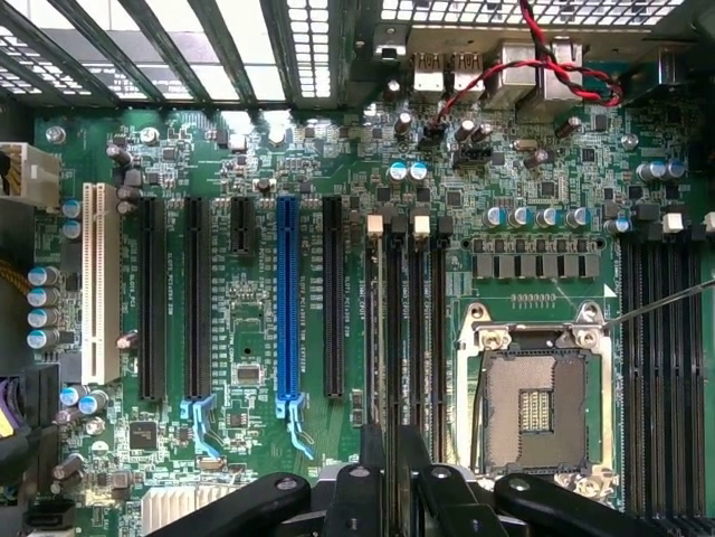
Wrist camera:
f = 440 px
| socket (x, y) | column 534, row 396 |
